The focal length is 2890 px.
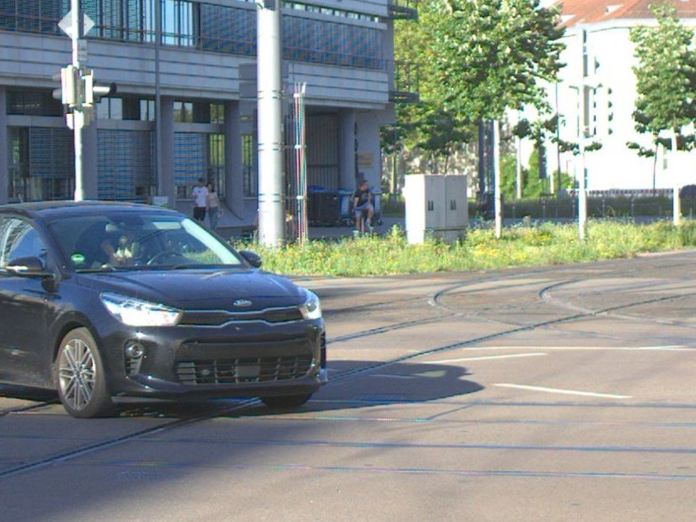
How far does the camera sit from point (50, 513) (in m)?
13.5

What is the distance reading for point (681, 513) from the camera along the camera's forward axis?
1329 centimetres

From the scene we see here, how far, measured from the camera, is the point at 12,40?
7626cm

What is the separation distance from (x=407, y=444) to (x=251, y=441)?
1.00 m

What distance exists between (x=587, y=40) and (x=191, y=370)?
42.1 metres

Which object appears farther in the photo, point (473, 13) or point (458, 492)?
point (473, 13)

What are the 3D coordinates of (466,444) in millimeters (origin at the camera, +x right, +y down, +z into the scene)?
(687, 1064, 16907)

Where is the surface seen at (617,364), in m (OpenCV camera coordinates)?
(2.23, 0.85, 24.08)

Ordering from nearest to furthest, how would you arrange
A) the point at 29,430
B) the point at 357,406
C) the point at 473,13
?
the point at 29,430, the point at 357,406, the point at 473,13

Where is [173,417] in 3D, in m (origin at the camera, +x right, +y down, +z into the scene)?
(-1.15, 1.02, 18.96)

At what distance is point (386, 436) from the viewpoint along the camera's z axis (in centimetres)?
1742

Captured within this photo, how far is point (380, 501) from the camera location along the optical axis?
13892 mm

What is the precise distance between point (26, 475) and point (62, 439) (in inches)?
83.8

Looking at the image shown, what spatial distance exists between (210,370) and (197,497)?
492 cm

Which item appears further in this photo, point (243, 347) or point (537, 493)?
point (243, 347)

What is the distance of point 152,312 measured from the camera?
19069 mm

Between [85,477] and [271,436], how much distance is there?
2496 millimetres

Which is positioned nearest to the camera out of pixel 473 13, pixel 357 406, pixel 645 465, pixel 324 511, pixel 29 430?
pixel 324 511

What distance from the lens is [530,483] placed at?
14.7m

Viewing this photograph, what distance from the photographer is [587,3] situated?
60189 millimetres

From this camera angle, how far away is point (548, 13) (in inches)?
2334

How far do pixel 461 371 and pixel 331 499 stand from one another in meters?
9.66

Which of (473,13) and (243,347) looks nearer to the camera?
(243,347)
